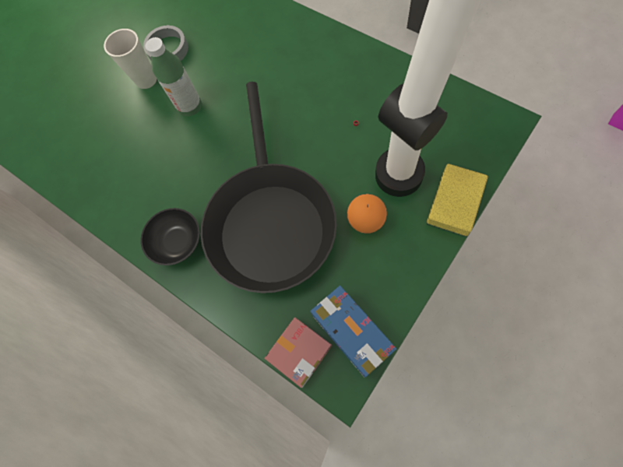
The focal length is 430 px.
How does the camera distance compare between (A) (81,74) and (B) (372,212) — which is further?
(A) (81,74)

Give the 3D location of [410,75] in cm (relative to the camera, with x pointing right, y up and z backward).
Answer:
(12.5, 20.1, -54.4)

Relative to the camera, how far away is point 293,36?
935 millimetres

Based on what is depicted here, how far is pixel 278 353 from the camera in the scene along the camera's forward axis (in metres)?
0.691

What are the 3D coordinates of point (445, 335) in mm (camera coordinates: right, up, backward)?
(495, -378, -1575)

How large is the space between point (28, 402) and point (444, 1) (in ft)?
1.953

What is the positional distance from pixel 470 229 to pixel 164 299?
1341 millimetres

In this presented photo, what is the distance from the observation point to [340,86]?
881 mm

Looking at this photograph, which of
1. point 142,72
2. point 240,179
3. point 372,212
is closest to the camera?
point 372,212

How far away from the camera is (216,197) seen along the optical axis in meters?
0.777

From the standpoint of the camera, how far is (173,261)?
77.0 cm

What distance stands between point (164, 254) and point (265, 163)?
9.84 inches

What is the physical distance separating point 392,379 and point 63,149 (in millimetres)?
1254

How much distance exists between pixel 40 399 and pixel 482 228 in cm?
158.4

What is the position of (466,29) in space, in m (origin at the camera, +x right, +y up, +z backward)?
(0.171, 0.225, -0.470)

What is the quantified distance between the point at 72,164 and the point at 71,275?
0.431 meters

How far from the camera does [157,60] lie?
753 mm

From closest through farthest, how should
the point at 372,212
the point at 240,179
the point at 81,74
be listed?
the point at 372,212, the point at 240,179, the point at 81,74

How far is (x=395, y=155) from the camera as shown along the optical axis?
693 millimetres

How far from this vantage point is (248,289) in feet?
2.333

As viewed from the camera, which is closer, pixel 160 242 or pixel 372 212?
pixel 372 212

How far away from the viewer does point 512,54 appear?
76.95 inches
